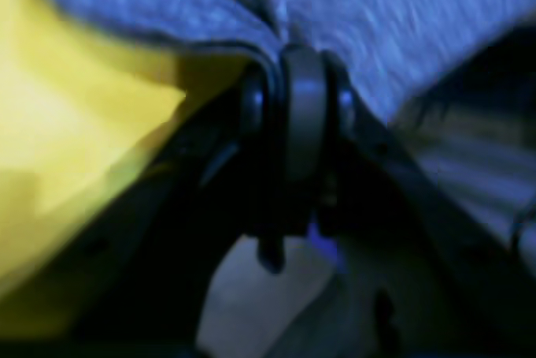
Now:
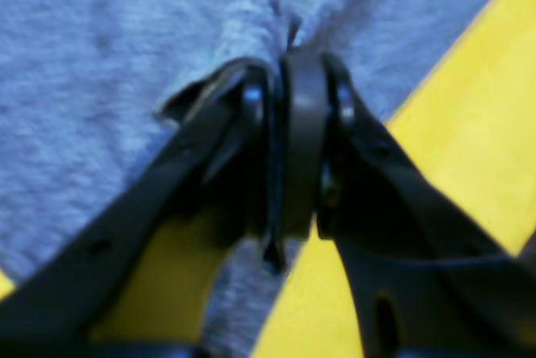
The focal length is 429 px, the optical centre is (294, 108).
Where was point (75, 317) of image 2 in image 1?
on the gripper
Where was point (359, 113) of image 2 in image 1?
on the gripper
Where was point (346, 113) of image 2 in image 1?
on the gripper
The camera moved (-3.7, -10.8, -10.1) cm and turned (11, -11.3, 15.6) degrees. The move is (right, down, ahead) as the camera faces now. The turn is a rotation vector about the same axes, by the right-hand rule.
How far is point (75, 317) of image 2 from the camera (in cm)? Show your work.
Same point in image 1: it moves with the camera, so can't triangulate
Estimated depth ≈ 5.0 cm
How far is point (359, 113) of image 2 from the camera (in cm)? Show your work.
Same point in image 1: it moves with the camera, so can't triangulate
Estimated depth ≈ 9.5 cm
